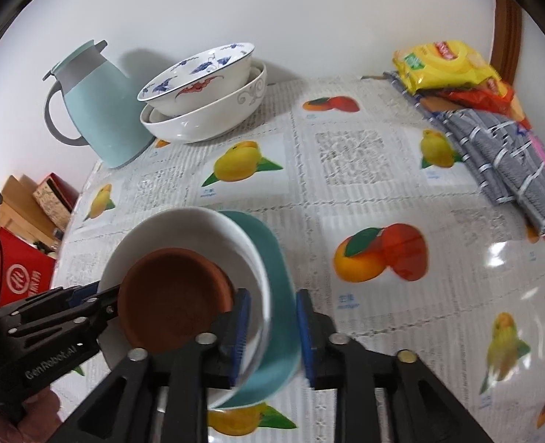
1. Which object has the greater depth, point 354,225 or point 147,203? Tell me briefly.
Of point 354,225 and point 147,203, the one farther from the camera is point 147,203.
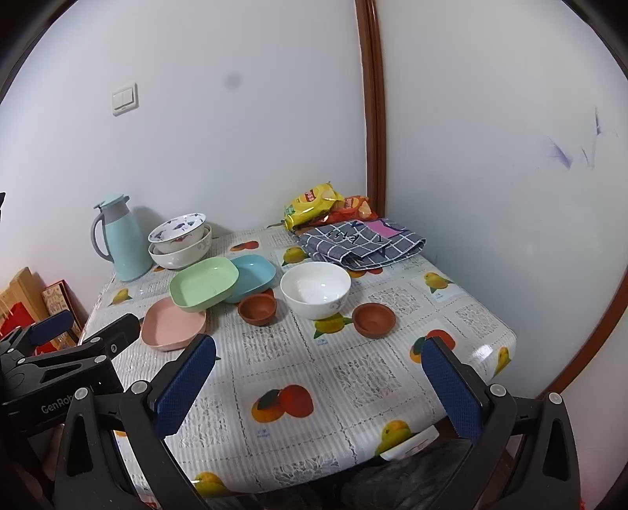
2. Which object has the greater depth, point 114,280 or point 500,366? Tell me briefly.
Of point 114,280 and point 500,366, the one farther from the camera is point 114,280.
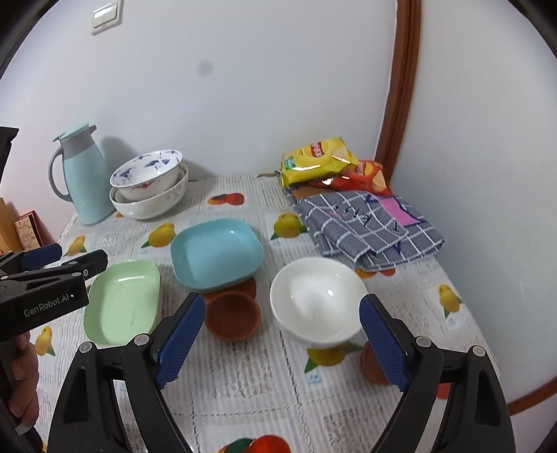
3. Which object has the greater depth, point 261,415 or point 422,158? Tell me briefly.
Of point 261,415 and point 422,158, the one farther from the camera is point 422,158.
